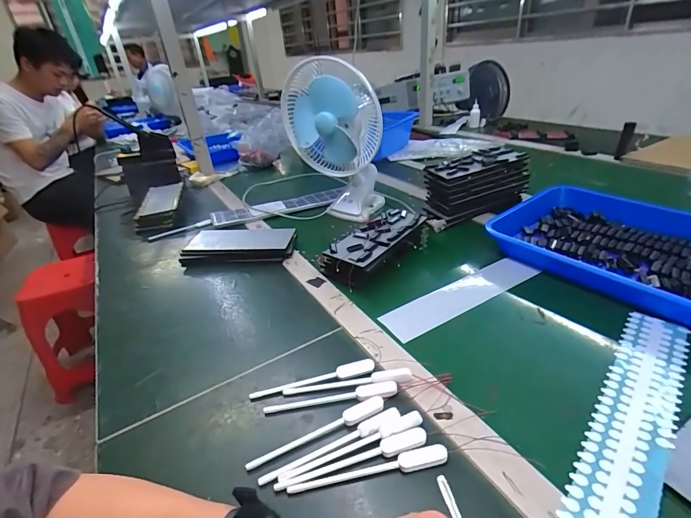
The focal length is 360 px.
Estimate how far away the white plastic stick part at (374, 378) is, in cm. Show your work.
Opposite edges: (282, 392), (412, 373)
Actual span ~ 14.7 cm
Span in pixels = sqrt((412 - 282)**2 + (392 - 373)**2) = 131 px
Distance from the camera = focal length * actual span / span in pixels = 360 * 14.7 / 131 = 40.4 cm
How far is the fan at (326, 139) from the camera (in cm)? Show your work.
Opposite edges: (301, 60), (381, 207)
Actual span ~ 35.6 cm
Span in pixels = sqrt((381 - 301)**2 + (207 - 60)**2) = 167 px
Distance from the camera = focal length * actual span / span in pixels = 360 * 35.6 / 167 = 76.7 cm
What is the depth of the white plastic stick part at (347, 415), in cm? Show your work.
Opposite edges: (245, 469), (383, 400)
Actual span ~ 15.5 cm
Span in pixels = sqrt((383 - 245)**2 + (469 - 400)**2) = 154 px
Distance from the camera = focal length * actual span / span in pixels = 360 * 15.5 / 154 = 36.2 cm
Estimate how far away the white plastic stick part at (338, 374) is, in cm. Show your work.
Opposite edges: (248, 395), (374, 364)
Actual span ~ 15.1 cm
Span in pixels = sqrt((374 - 248)**2 + (395 - 364)**2) = 130 px
Distance from the camera = focal length * actual span / span in pixels = 360 * 15.1 / 130 = 41.8 cm
